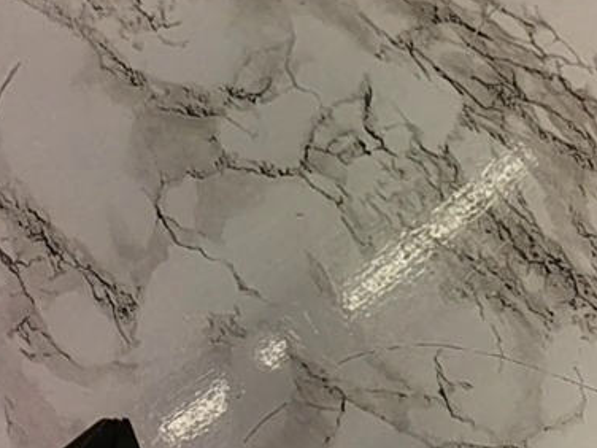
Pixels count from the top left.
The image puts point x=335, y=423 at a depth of 20.2 cm.
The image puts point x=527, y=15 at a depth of 22.2 cm.
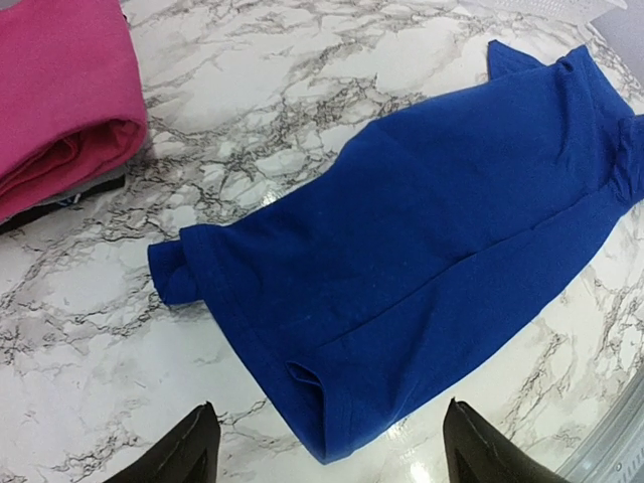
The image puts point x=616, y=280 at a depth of 28.5 cm.
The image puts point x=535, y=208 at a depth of 28.5 cm.
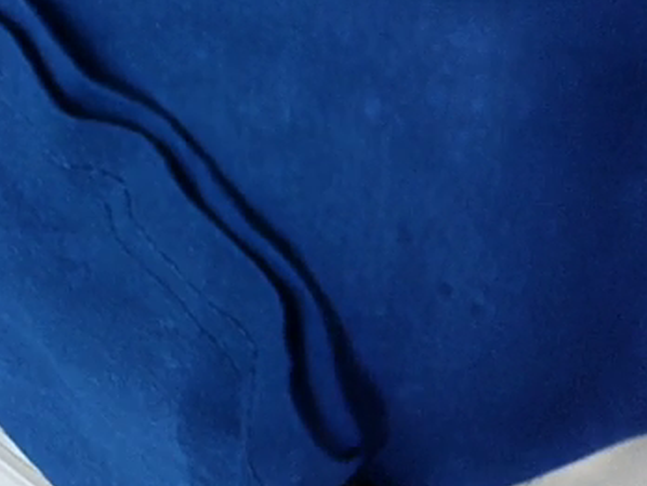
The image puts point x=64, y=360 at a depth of 11.4 cm.
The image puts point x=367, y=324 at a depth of 8.6 cm.
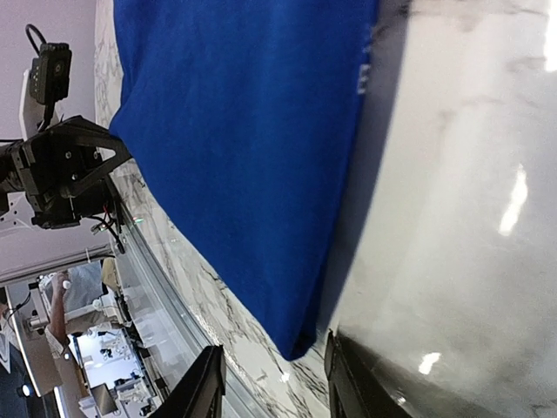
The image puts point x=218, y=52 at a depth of 10.2 cm.
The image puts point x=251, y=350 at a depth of 15.3 cm.
